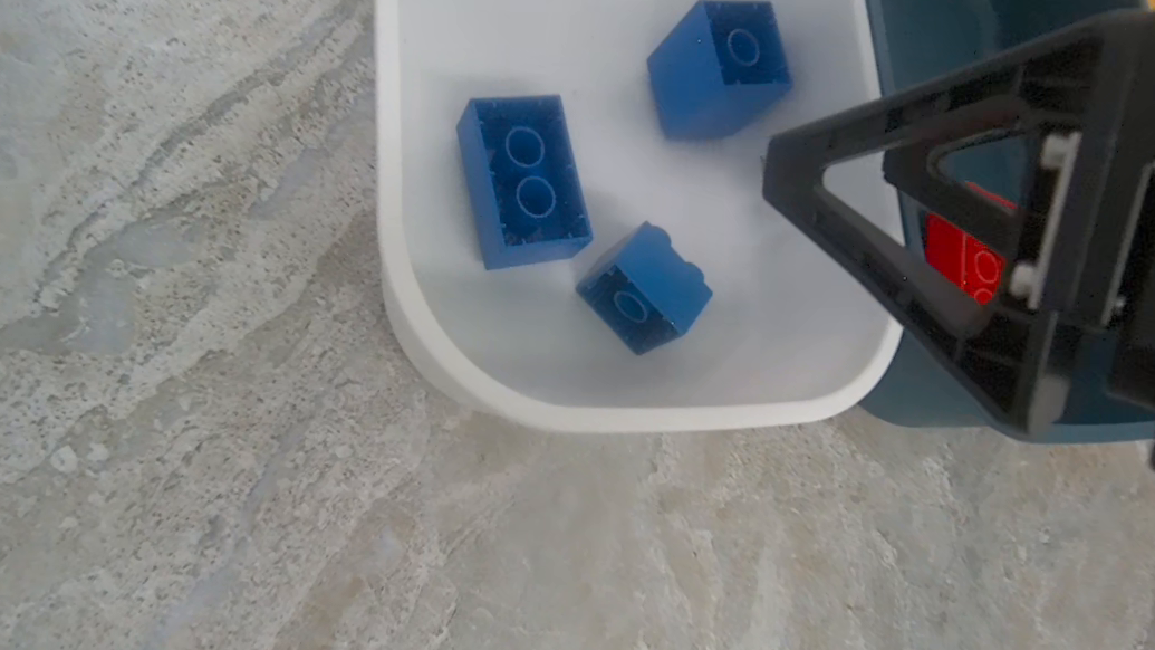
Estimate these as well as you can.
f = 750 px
How wide does the blue brick at column 644, row 286 measure (millimetres)?
Answer: 33 mm
How wide do my fingers need to spread to hold the blue lego at column 719, row 68 (millimetres)?
Answer: 48 mm
Let me know the depth of the blue brick at column 644, row 286. Answer in millimetres.
Answer: 236 mm
Report the depth value at the blue lego at column 719, row 68. Answer in millimetres.
Answer: 253 mm
